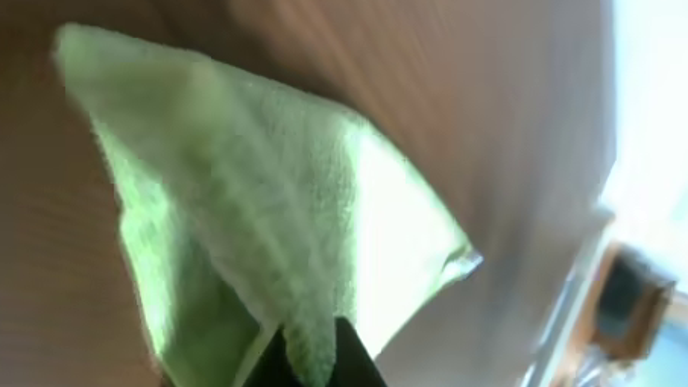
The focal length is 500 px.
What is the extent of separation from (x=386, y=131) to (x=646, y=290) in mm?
1492

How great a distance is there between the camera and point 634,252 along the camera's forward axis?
4.851 ft

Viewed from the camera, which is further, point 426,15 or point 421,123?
point 421,123

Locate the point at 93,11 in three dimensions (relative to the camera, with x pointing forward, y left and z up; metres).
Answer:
(0.126, 0.068, 0.049)

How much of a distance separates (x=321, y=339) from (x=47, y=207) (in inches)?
3.91

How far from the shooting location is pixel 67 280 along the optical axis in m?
0.148

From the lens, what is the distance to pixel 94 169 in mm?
142

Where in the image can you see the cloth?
(263,196)

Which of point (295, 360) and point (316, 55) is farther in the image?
point (316, 55)

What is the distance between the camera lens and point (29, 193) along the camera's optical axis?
0.426 feet

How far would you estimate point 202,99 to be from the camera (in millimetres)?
155

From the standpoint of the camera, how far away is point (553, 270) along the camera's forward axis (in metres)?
0.832

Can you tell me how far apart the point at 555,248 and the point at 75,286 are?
75.0 cm

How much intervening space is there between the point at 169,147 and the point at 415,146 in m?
0.178

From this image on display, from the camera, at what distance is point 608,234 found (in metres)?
1.252

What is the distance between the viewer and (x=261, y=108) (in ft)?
0.605

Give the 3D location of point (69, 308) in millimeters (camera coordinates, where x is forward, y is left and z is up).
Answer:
(152, 87, -37)

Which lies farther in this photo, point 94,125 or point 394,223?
point 394,223
